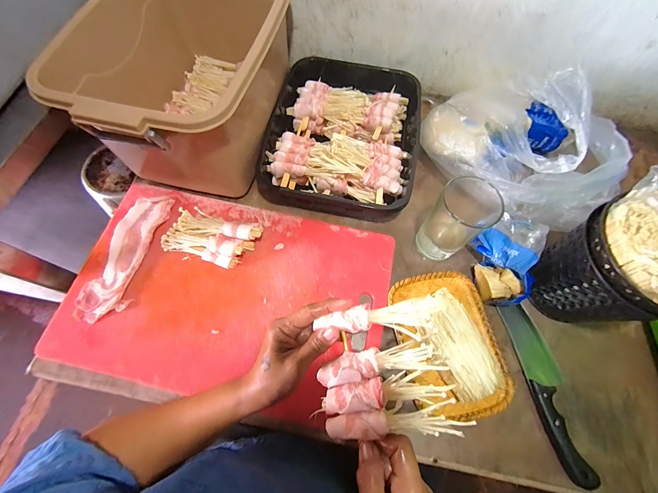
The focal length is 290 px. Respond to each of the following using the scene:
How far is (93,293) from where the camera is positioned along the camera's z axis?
1.302 ft

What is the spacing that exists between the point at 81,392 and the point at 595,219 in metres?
1.417

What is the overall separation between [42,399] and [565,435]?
4.627ft

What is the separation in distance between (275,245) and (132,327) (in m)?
0.221

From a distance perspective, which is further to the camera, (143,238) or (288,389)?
(143,238)

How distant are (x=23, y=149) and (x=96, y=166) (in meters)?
0.424

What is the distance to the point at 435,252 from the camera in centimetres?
42.6

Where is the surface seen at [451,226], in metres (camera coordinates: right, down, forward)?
(0.183, -0.030, 0.431)

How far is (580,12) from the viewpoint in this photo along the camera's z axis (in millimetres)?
413

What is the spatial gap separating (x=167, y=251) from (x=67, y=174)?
62.3 cm

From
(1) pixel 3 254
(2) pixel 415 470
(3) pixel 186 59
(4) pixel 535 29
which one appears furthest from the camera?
(3) pixel 186 59

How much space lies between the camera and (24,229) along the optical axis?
75.4 centimetres

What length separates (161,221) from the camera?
1.452 feet

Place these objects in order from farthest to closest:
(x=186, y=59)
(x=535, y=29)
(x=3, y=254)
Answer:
(x=186, y=59) → (x=535, y=29) → (x=3, y=254)

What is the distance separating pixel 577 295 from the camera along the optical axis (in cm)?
34.3

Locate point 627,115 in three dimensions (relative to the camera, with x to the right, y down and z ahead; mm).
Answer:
(554, -243, 534)

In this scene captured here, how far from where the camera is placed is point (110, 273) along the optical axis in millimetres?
406

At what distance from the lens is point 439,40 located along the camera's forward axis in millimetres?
488

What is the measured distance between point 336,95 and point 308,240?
0.276 metres

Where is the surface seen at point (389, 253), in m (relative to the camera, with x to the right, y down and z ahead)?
(0.092, 0.010, 0.438)

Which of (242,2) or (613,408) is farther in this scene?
(242,2)

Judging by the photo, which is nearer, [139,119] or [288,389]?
[288,389]

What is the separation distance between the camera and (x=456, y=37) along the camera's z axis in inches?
18.88
